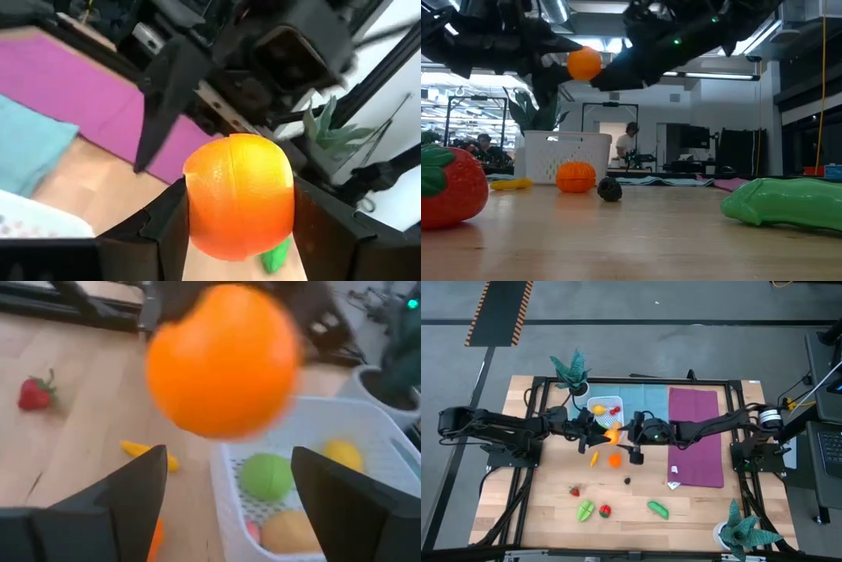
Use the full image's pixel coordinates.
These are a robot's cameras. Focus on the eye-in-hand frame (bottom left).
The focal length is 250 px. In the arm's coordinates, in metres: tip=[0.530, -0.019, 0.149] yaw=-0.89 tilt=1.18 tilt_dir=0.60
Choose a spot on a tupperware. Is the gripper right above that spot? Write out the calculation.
Tupperware: pixel (393, 460)
Spot straight below the gripper: (230, 462)
Error right in the picture: about 0.209 m
Error up in the picture: about 0.096 m
Picture right, in the arm's axes = (cos(yaw), sin(yaw)) = (cos(-0.89), sin(-0.89)) = (0.629, -0.777)
Picture up, in the arm's axes = (-sin(yaw), cos(yaw)) = (0.777, 0.629)
Move = error right * picture right + error up * picture up = 0.209 * (0.629, -0.777) + 0.096 * (0.777, 0.629) = (0.206, -0.102) m
Goal = tip + move = (0.530, -0.019) + (0.206, -0.102) = (0.736, -0.121) m
Distance to move = sqrt(0.206^2 + (-0.102)^2) = 0.230 m
Lined up (within 0.02 m)? 0.230 >= 0.02, so no
